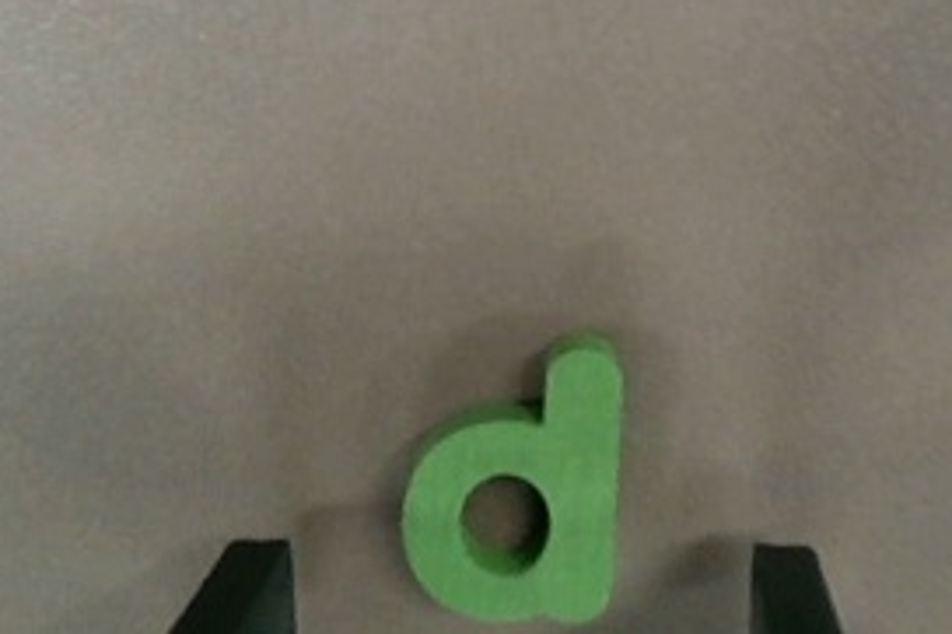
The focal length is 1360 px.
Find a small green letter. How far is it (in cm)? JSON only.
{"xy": [565, 446], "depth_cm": 15.2}
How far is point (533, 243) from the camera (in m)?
0.16
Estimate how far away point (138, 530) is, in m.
0.16
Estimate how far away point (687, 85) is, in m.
0.15
